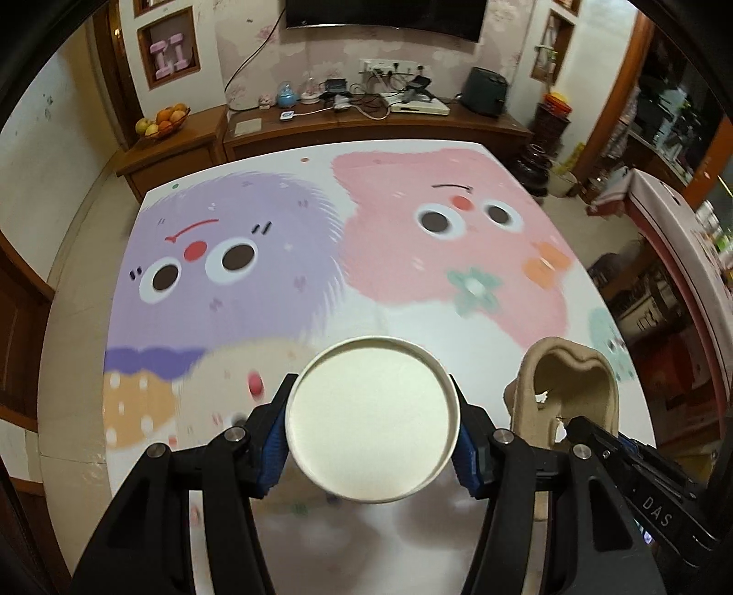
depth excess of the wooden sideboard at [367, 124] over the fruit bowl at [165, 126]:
330 mm
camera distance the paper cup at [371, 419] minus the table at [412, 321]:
-185 mm
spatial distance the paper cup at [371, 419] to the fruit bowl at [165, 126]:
1339 mm
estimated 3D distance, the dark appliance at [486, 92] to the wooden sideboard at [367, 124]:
804 mm
